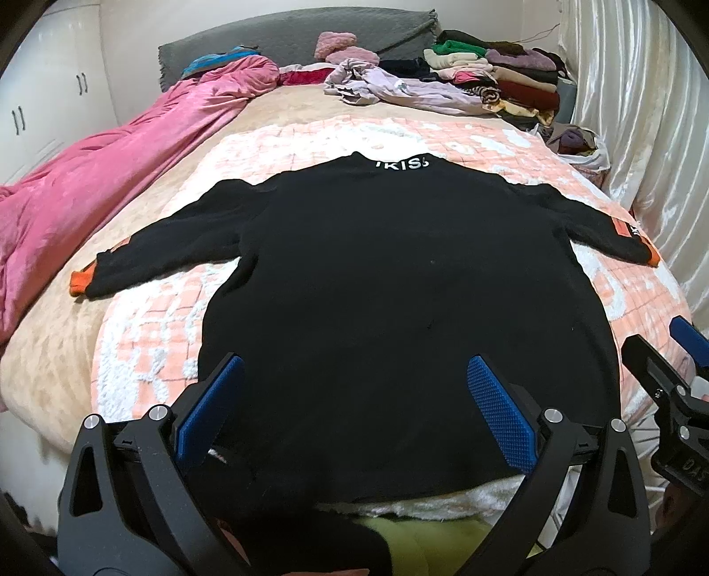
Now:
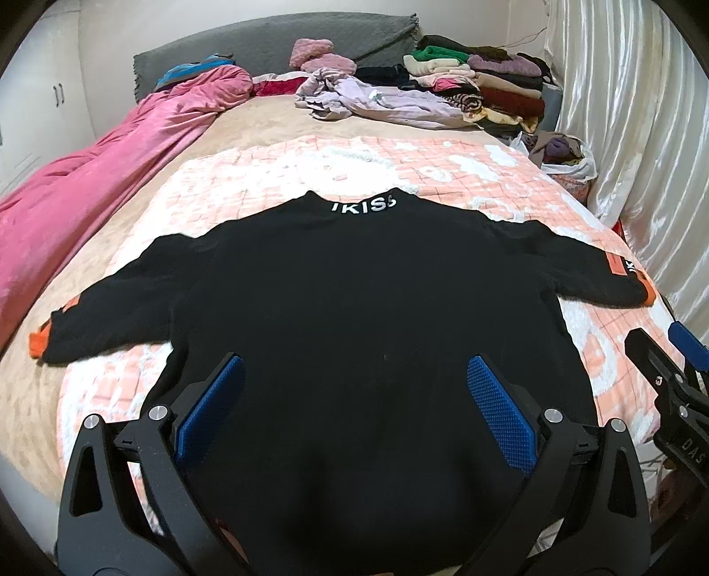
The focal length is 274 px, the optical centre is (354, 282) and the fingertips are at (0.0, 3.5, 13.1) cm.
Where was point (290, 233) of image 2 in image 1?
[343, 180]
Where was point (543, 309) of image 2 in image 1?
[556, 244]
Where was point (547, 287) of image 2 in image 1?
[559, 227]
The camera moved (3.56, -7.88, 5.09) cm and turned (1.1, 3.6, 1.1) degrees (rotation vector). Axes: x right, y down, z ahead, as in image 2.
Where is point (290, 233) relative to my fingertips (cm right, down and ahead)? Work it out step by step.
Match in image 1: (343, 180)
Lens distortion: too large to triangulate
Estimated depth ≈ 32.2 cm
Right of the camera ≈ -7.7 cm
Down from the camera ≈ -5.9 cm
From the fingertips = (right, down, depth) - fingertips = (-7.7, -5.9, 32.2) - (0.0, 3.5, 13.1) = (-7.7, -9.4, 19.1) cm
Between the fingers? no
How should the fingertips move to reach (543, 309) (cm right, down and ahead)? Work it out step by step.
Match in image 1: (556, 244)
Lens distortion: too large to triangulate
Estimated depth ≈ 25.0 cm
Right of the camera ≈ 21.1 cm
Down from the camera ≈ 3.0 cm
From the fingertips = (right, down, depth) - fingertips = (21.1, 3.0, 25.0) - (0.0, 3.5, 13.1) = (21.1, -0.5, 11.9) cm
Between the fingers? no
